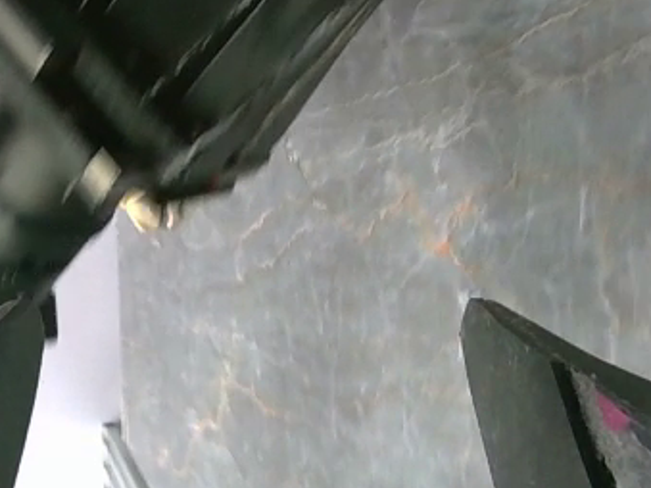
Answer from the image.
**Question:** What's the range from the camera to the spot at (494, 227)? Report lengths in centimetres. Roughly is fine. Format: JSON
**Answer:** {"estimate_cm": 23}

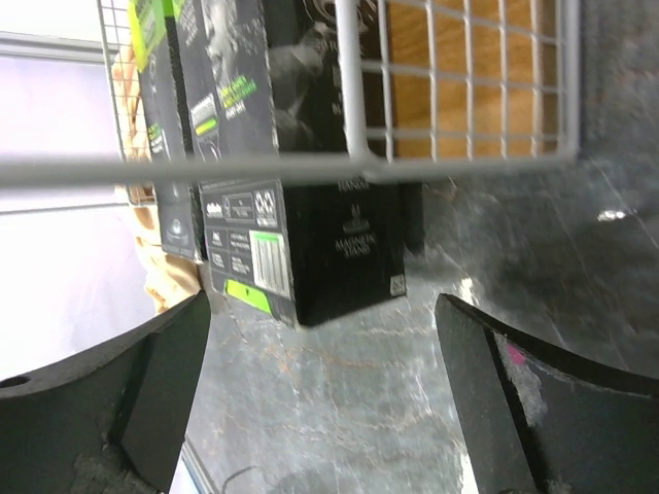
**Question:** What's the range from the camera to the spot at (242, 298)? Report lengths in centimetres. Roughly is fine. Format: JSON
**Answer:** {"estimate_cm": 18}

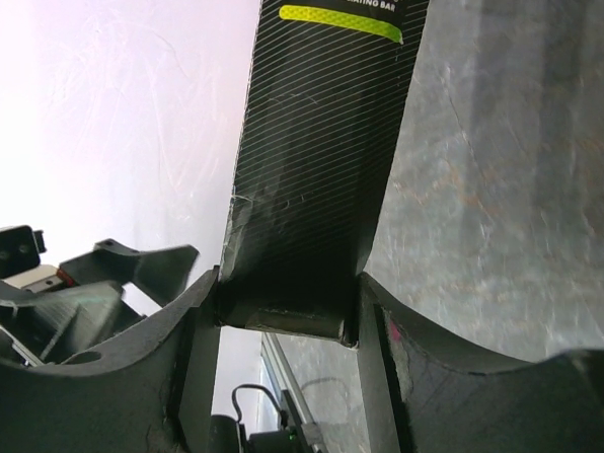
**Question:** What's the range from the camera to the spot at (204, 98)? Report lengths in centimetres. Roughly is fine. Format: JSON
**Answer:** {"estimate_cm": 69}

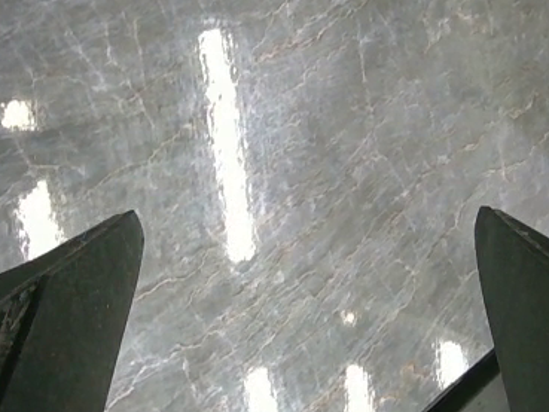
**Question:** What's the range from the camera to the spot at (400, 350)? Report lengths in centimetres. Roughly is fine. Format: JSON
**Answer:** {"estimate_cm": 37}

